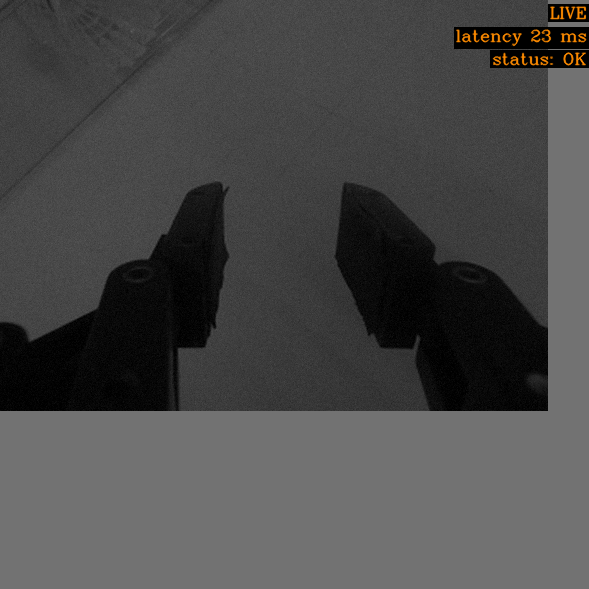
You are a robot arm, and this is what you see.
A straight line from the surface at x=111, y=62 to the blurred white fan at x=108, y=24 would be thirty-four millimetres long.
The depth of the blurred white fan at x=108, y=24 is two hundred fifty-two millimetres.
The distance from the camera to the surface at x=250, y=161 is one hundred ninety-nine millimetres.
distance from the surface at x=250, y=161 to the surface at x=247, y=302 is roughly seventy-four millimetres
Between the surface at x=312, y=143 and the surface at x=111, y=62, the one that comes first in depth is the surface at x=312, y=143.
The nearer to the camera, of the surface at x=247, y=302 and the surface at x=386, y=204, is the surface at x=386, y=204.
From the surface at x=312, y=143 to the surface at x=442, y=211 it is seventy-two millimetres.
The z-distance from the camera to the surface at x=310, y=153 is one hundred ninety-seven millimetres.
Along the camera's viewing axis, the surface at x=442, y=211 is one hundred seventy-six millimetres out.
